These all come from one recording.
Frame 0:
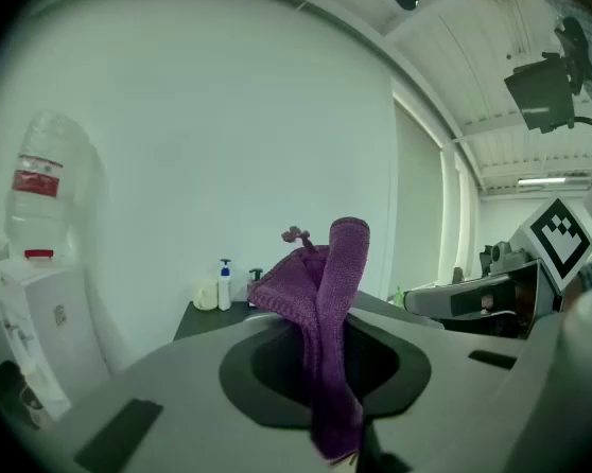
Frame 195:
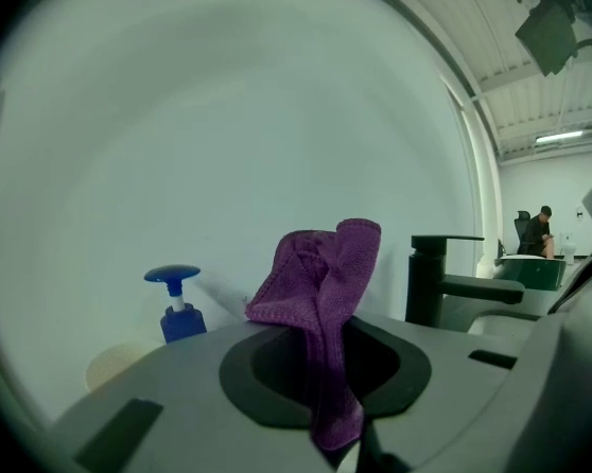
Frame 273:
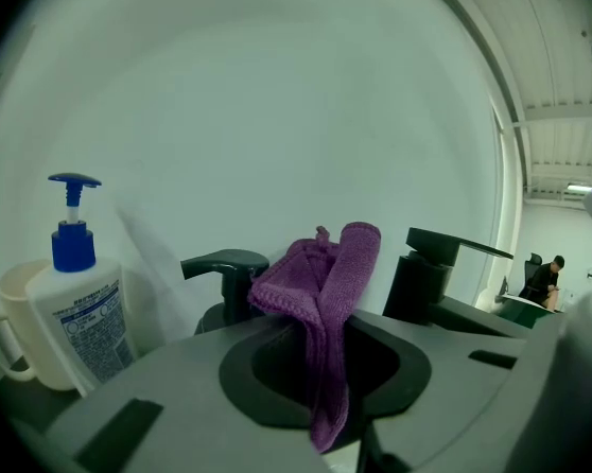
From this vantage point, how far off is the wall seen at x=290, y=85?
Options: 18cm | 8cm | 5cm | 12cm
12cm
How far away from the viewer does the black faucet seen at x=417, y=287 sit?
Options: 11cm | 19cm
11cm
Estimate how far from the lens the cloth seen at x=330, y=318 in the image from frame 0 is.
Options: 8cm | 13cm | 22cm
8cm
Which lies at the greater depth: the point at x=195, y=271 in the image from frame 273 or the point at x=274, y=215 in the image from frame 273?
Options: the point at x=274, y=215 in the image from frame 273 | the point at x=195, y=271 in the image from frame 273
the point at x=274, y=215 in the image from frame 273
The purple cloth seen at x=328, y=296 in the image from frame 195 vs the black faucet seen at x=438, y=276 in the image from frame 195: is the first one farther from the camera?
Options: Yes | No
No
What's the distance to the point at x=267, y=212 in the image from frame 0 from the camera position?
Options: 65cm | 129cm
65cm
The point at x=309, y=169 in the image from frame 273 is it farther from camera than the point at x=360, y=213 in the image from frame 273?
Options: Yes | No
No
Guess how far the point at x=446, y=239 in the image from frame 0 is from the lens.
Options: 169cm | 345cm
169cm
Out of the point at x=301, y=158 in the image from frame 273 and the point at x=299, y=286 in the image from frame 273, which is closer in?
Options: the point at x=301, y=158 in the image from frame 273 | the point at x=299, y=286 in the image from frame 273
the point at x=299, y=286 in the image from frame 273
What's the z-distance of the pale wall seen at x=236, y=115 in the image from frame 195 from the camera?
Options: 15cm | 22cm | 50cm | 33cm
15cm
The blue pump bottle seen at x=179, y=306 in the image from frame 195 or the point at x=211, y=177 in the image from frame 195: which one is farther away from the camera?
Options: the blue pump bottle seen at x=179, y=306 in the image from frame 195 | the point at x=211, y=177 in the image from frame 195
the point at x=211, y=177 in the image from frame 195
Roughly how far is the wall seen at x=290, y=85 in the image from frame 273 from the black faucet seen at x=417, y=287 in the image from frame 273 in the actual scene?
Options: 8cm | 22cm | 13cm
22cm
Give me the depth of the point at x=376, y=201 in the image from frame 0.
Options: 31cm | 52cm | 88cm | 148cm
88cm
